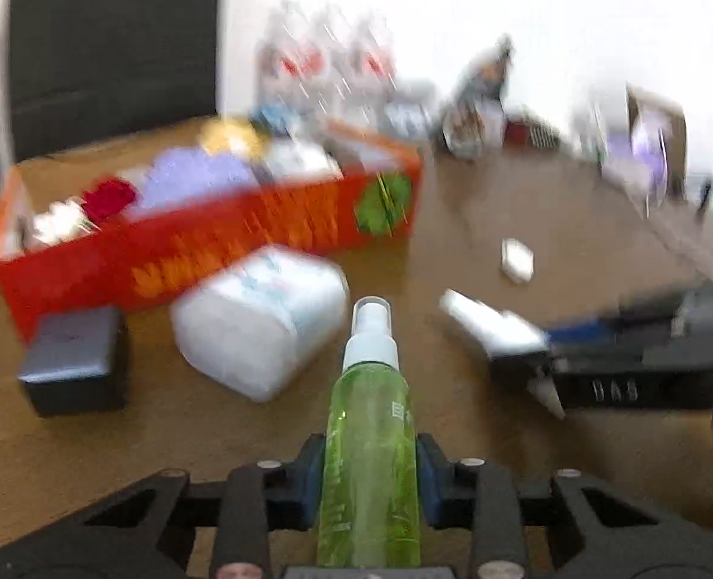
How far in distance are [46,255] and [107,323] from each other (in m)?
0.06

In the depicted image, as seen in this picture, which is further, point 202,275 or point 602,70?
point 602,70

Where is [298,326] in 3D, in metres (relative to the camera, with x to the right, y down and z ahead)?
(-0.028, 0.018, 0.215)

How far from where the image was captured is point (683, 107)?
99.8cm

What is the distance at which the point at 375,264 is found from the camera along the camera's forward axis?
1.113ft

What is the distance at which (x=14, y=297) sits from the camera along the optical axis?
0.21 m

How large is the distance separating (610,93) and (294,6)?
873mm

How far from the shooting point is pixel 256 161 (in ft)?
1.31

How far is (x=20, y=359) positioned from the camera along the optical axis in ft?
0.73

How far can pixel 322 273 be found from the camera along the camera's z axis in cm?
24.4

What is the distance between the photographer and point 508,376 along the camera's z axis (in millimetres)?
215

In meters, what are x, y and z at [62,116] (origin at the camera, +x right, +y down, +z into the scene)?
(-0.319, -0.197, 0.385)

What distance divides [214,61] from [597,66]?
0.92 meters

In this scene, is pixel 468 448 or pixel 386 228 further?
pixel 386 228

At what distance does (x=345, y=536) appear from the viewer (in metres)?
0.10

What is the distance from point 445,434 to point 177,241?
0.632ft

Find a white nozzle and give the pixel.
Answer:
(371, 341)

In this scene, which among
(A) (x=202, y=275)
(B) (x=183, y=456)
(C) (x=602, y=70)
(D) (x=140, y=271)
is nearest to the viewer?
(B) (x=183, y=456)
